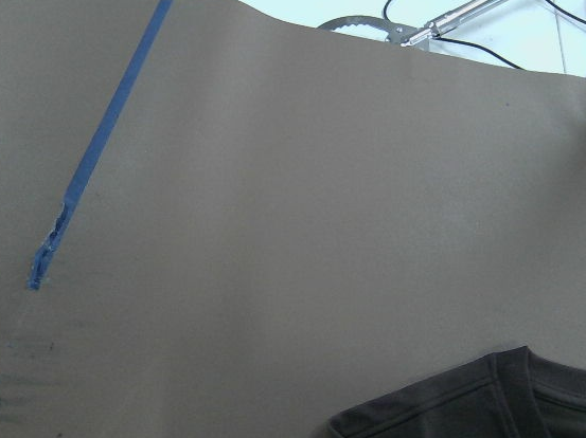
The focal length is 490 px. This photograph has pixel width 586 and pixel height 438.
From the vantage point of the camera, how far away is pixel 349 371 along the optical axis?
266 mm

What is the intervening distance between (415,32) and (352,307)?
37.1cm

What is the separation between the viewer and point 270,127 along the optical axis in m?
0.345

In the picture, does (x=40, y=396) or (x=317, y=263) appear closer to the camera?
(x=40, y=396)

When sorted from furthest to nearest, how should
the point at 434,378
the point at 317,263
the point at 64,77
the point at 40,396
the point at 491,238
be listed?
the point at 64,77 > the point at 491,238 > the point at 317,263 > the point at 434,378 > the point at 40,396

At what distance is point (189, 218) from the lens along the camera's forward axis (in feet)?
0.991

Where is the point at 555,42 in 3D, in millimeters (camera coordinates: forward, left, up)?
(591, -312, 209)

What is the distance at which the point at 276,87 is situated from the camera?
0.364m

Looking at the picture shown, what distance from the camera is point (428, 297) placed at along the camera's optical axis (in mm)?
293

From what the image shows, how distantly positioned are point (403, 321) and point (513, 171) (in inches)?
5.68

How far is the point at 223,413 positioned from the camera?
9.77 inches

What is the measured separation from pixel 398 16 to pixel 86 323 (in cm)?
49.8

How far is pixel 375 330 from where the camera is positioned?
0.279 m

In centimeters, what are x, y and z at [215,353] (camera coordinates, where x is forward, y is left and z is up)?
(26.3, 4.2, -7.3)

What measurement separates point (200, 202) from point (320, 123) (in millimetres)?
106

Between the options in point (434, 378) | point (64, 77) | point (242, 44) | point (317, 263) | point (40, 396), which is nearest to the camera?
point (40, 396)

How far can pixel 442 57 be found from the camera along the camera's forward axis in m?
0.399

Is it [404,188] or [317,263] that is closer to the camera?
[317,263]

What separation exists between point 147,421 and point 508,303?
0.704ft

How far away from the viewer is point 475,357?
278 millimetres

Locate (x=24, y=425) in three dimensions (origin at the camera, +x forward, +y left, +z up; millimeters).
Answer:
(236, 130, -101)

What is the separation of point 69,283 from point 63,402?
0.213 feet
